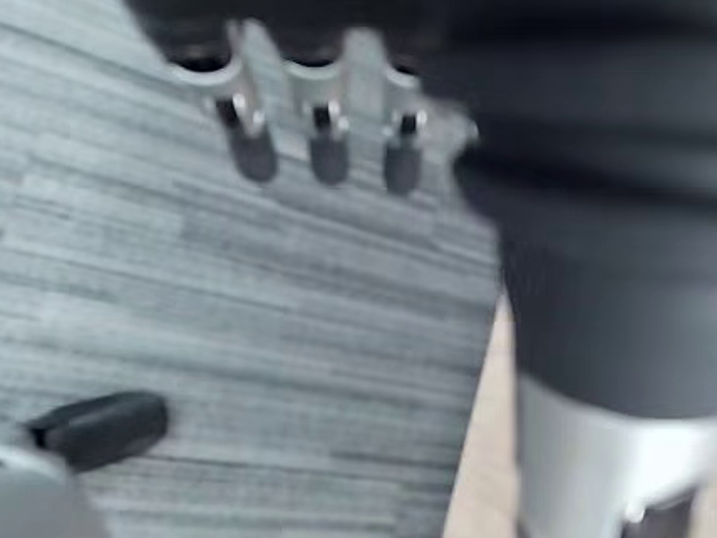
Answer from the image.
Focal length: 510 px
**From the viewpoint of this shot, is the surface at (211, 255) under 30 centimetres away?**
No.

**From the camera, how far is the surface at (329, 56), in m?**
0.130 metres.

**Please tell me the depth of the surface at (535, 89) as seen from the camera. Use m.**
0.046 metres.

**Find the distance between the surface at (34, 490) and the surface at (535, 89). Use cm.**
20.8 centimetres.

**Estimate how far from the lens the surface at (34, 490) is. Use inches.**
7.2 inches.

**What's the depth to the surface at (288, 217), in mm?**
645 millimetres.

